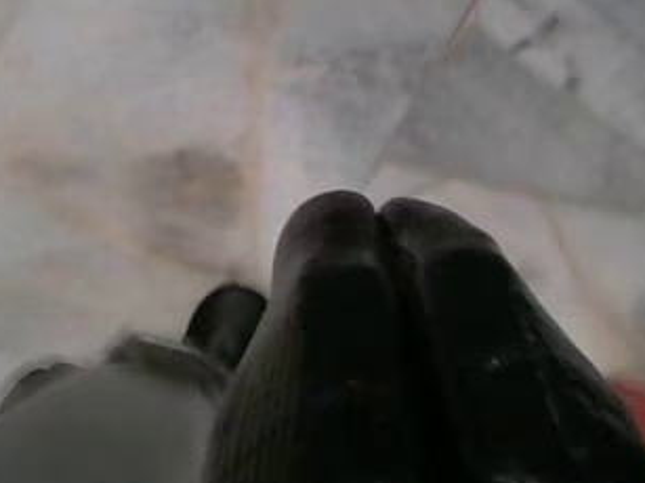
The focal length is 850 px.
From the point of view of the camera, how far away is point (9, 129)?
0.66 meters

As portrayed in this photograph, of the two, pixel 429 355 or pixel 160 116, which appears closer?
pixel 429 355

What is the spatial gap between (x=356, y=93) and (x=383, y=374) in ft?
2.01

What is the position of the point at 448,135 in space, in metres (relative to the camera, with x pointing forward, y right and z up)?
(0.666, 0.099, 0.084)

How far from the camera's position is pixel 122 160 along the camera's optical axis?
2.164ft

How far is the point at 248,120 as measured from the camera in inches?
25.97

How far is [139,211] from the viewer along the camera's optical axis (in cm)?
65.9

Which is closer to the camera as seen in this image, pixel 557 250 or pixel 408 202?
pixel 408 202

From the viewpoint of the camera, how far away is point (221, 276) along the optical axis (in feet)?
2.16

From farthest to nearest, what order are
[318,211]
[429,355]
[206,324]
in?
[206,324]
[318,211]
[429,355]

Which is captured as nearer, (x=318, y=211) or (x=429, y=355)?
(x=429, y=355)

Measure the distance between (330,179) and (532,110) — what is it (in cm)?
16.9

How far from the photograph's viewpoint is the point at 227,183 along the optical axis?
659 millimetres

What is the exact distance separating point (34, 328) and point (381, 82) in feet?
1.09

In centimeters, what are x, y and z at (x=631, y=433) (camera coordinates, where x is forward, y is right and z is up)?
(6.5, 2.3, -1.4)

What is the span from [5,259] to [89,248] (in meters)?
0.07

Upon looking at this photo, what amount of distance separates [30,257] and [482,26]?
15.80 inches

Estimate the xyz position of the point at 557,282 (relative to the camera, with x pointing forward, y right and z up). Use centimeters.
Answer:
(67.3, 18.3, -3.1)

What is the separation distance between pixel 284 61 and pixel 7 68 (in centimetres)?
22.3

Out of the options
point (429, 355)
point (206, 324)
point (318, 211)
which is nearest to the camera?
point (429, 355)

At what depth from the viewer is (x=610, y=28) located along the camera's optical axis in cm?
67.0

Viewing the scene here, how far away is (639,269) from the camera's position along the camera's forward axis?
67.4 cm

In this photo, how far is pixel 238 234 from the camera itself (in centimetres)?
65.9
